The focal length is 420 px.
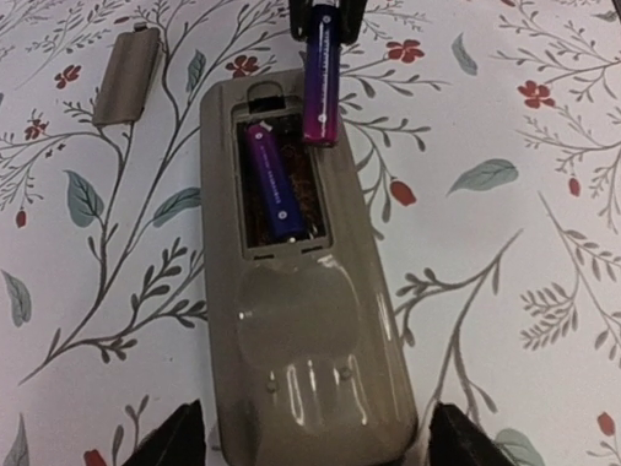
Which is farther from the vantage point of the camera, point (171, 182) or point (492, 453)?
point (171, 182)

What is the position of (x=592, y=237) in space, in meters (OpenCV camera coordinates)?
(0.102, 0.003, 0.129)

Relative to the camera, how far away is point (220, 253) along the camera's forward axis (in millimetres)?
108

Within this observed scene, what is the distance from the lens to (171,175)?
14.8 centimetres

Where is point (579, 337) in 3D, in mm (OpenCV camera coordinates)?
(86, 35, 113)

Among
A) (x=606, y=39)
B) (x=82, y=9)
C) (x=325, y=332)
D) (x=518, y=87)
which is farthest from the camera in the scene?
(x=82, y=9)

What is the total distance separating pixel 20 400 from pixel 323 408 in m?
0.104

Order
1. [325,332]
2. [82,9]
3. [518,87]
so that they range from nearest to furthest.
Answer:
[325,332]
[518,87]
[82,9]

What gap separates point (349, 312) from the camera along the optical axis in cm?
9.6

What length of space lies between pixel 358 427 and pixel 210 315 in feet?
0.146

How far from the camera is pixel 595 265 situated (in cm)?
12.4

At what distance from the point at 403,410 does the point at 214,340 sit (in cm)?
4.7

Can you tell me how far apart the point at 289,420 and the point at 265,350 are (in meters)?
0.017

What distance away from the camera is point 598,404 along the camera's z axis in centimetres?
10.3

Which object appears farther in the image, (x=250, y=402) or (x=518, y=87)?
(x=518, y=87)

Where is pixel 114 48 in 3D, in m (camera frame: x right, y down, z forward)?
(-0.096, -0.089, 0.175)

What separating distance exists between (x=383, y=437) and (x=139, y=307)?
8.4 cm

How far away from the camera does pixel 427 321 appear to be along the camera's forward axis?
12.0cm

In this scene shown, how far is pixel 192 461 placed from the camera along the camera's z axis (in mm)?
85

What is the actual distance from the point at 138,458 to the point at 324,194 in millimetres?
80

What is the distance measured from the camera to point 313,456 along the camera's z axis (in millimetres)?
84

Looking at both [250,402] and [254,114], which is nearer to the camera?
[250,402]

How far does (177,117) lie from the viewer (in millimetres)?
161
